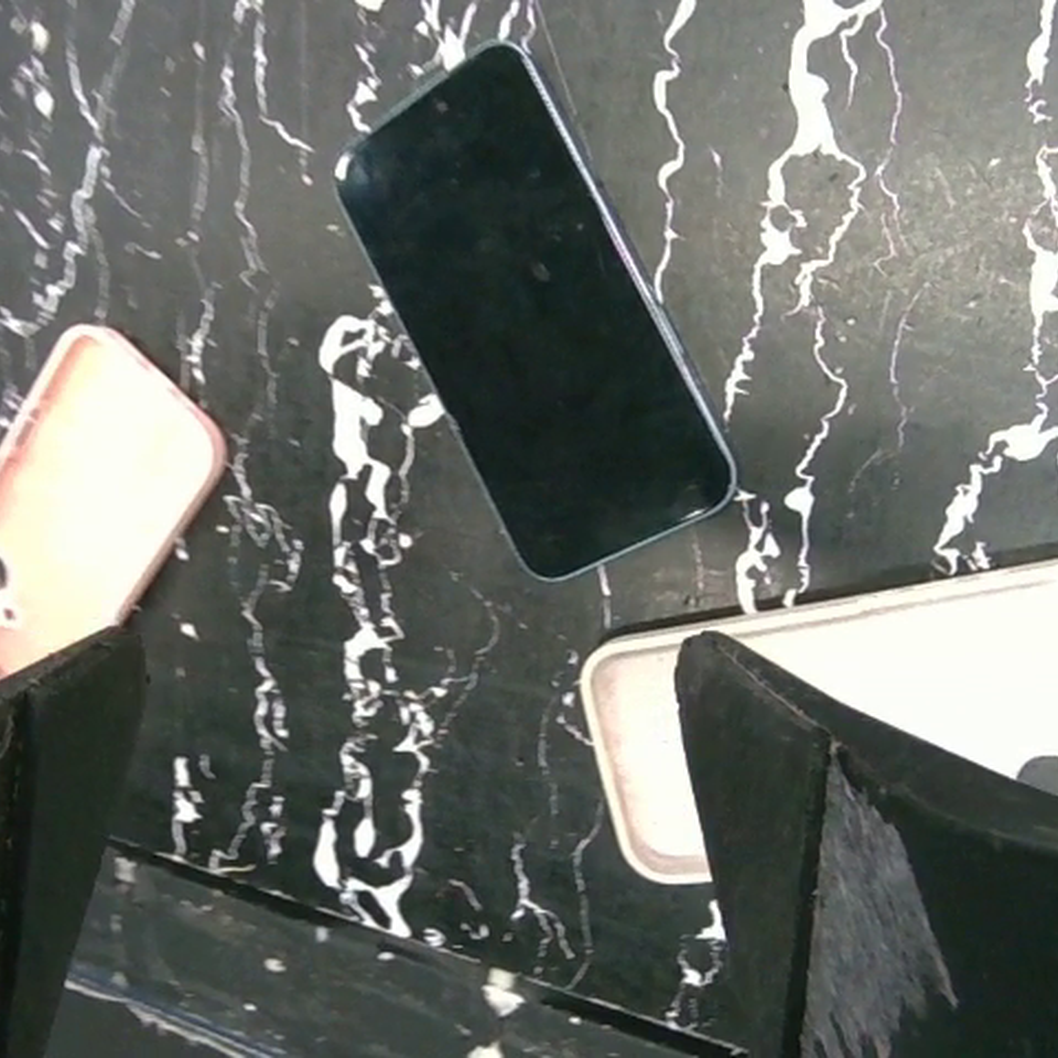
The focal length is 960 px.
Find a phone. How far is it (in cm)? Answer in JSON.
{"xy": [497, 247], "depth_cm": 28.2}
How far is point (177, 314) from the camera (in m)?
0.333
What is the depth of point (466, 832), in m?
0.324
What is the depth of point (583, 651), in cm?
29.8
